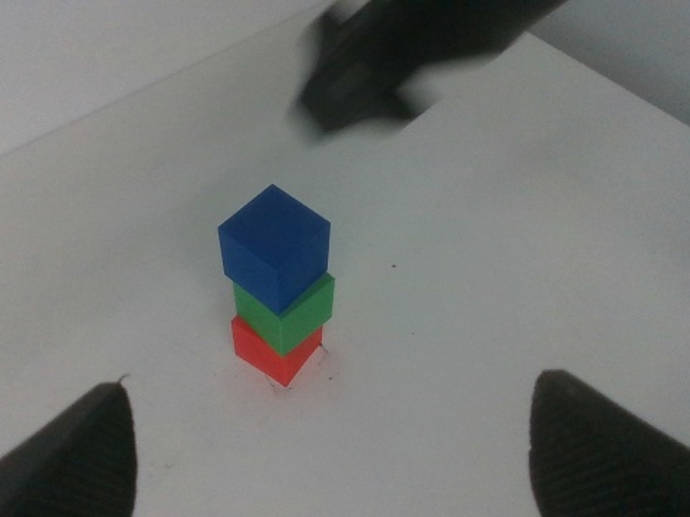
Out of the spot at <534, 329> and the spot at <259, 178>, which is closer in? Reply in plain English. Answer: Comparing how far the spot at <534, 329> and the spot at <259, 178> are from the camera, the nearer is the spot at <534, 329>.
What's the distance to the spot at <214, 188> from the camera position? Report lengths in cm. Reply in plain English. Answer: The spot at <214, 188> lies at roughly 61.0 centimeters from the camera.
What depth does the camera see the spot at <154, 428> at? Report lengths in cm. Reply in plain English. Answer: Seen from the camera, the spot at <154, 428> lies at a depth of 46.9 centimeters.
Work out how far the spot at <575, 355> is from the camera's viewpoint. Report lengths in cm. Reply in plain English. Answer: The camera sees the spot at <575, 355> at a depth of 51.7 centimeters.
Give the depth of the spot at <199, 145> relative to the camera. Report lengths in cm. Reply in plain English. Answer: The distance from the camera to the spot at <199, 145> is 64.2 centimeters.
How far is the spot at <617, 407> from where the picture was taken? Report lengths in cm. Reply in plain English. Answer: Judging by eye, the spot at <617, 407> is 10.2 centimeters from the camera.
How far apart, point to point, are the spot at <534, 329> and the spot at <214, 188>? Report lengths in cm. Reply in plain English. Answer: The estimated distance from the spot at <214, 188> to the spot at <534, 329> is 31.1 centimeters.
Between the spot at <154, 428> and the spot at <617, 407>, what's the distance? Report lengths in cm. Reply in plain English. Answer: From the spot at <154, 428> to the spot at <617, 407> it is 42.2 centimeters.
